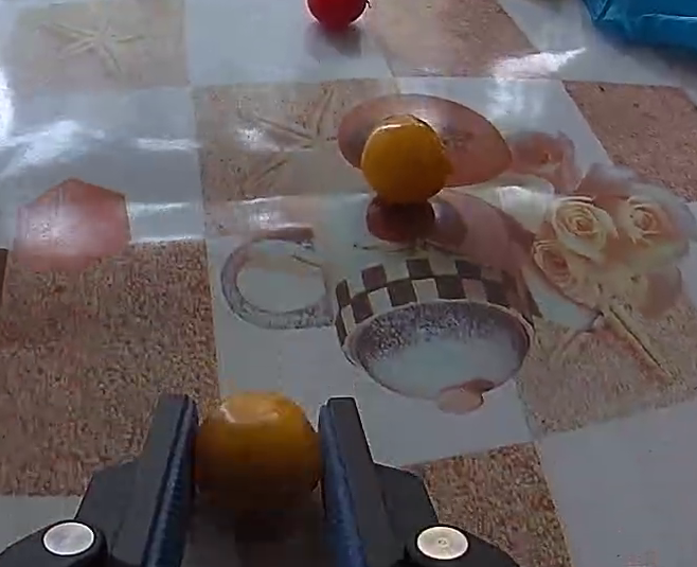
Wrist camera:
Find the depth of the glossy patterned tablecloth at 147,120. In camera coordinates, the glossy patterned tablecloth at 147,120 has a depth of 7.2 inches.
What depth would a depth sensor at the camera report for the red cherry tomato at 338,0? Relative to the camera, the red cherry tomato at 338,0 sits at a depth of 8.5 inches.
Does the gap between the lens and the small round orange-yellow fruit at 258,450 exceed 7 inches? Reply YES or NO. NO.
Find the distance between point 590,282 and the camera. The z-distance from the camera to point 590,282 is 6.6 inches.
